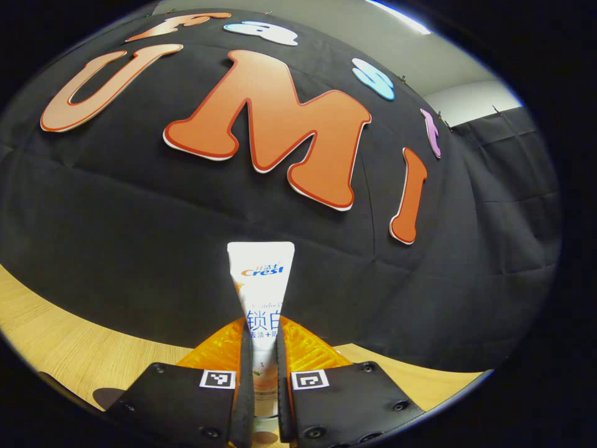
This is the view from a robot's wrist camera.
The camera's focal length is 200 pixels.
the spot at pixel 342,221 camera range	42.5 centimetres.
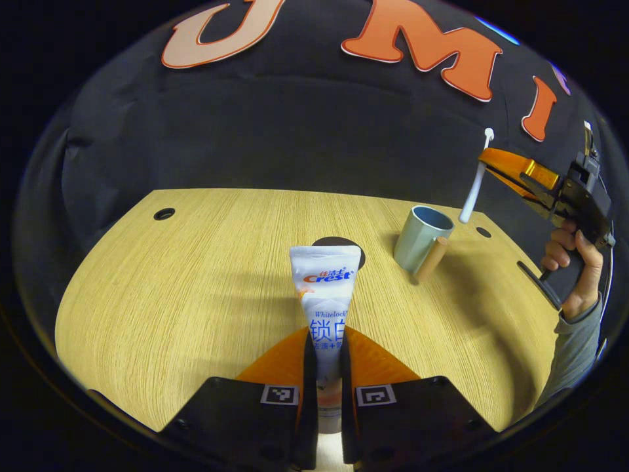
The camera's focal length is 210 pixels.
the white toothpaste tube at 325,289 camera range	11.5 centimetres.
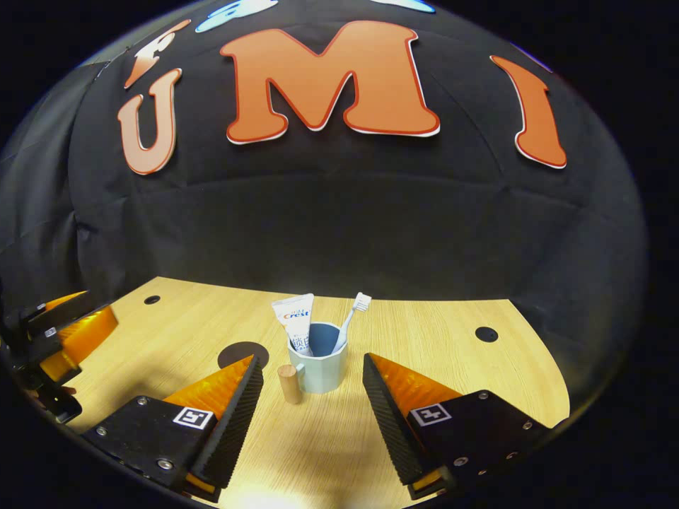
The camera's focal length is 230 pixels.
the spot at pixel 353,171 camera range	32.9 centimetres.
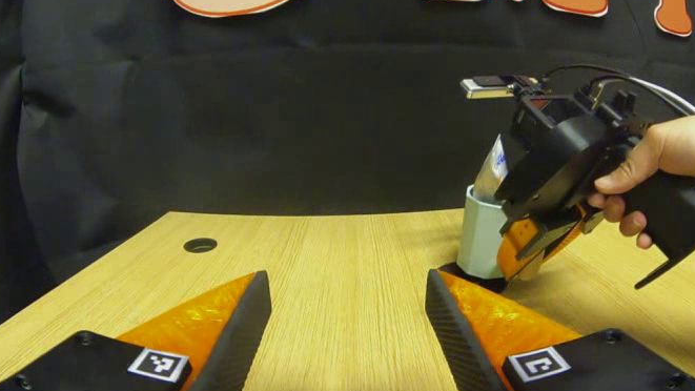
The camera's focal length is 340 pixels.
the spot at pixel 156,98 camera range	53.4 centimetres.
